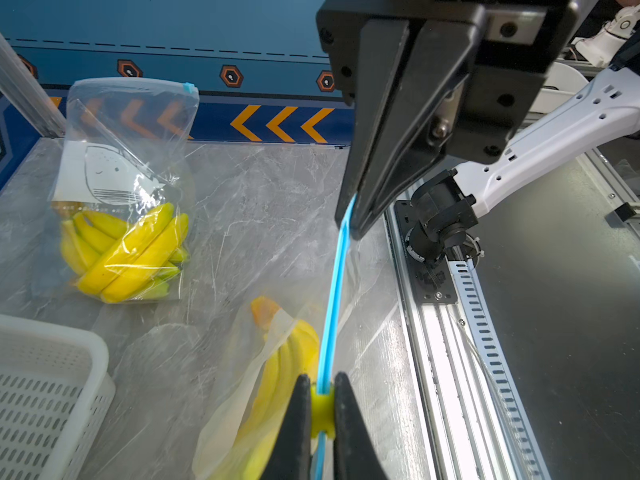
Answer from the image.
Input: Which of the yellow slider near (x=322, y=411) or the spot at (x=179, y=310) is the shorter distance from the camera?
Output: The yellow slider near (x=322, y=411).
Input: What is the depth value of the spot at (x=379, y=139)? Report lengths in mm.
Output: 110 millimetres.
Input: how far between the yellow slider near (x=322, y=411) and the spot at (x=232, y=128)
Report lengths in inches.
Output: 26.4 inches.
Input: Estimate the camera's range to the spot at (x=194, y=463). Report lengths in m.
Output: 0.323 metres.
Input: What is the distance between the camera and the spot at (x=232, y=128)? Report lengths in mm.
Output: 643 millimetres.
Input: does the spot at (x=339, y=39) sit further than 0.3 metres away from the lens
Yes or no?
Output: No.
